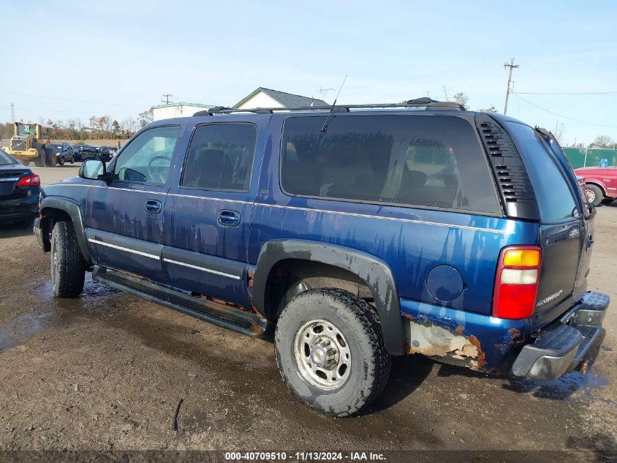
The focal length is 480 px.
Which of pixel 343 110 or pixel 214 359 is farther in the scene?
pixel 214 359

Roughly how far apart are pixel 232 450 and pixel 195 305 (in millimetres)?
1448

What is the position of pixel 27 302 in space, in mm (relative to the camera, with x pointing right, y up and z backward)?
(-2903, -732, -4940)

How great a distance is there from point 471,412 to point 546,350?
907 millimetres

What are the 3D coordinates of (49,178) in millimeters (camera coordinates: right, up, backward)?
(-9883, 2009, -18242)

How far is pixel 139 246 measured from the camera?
413 centimetres

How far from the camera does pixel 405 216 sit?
105 inches

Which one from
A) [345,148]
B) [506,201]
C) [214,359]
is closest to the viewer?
[506,201]

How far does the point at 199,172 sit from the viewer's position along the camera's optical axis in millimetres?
3840

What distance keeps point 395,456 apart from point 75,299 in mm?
3881

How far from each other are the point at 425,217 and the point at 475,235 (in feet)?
0.95

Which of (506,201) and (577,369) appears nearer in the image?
(506,201)

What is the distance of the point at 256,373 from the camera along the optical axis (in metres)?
3.58

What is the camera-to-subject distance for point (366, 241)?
109 inches

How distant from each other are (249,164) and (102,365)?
6.11 feet

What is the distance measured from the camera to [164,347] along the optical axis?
3.98m

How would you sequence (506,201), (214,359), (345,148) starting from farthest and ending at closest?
(214,359), (345,148), (506,201)

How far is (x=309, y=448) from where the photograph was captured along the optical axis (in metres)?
2.69

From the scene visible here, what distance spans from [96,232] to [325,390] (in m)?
2.81

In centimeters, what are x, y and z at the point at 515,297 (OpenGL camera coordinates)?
(104, -33, -241)

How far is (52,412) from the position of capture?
2.94m

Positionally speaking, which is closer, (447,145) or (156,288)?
(447,145)

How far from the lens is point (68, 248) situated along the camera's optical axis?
16.0 feet
